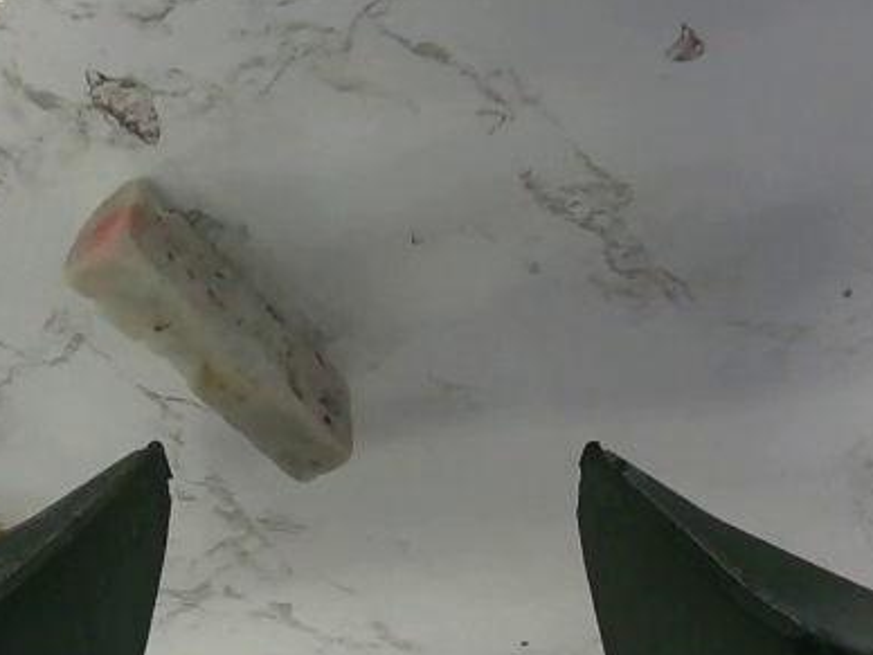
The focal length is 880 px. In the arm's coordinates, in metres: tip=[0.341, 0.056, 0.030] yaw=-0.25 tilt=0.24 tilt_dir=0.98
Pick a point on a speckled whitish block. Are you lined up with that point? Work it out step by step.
Speckled whitish block: pixel (217, 334)
Where the gripper would land: (361, 400)
Offset right in the picture ≈ -0.022 m
Offset up in the picture ≈ 0.029 m
Picture right, in the arm's axes = (cos(yaw), sin(yaw)) = (cos(-0.25), sin(-0.25)) = (0.969, -0.247)
Picture up, in the arm's axes = (-sin(yaw), cos(yaw)) = (0.247, 0.969)
Move = offset right * picture right + offset up * picture up = -0.022 * (0.969, -0.247) + 0.029 * (0.247, 0.969) = (-0.014, 0.034) m
Goal = tip + move = (0.341, 0.056) + (-0.014, 0.034) = (0.327, 0.090) m
Length of the move = sqrt((-0.014)^2 + 0.034^2) = 0.037 m
Lined up (within 0.02 m)? 0.037 >= 0.02, so no
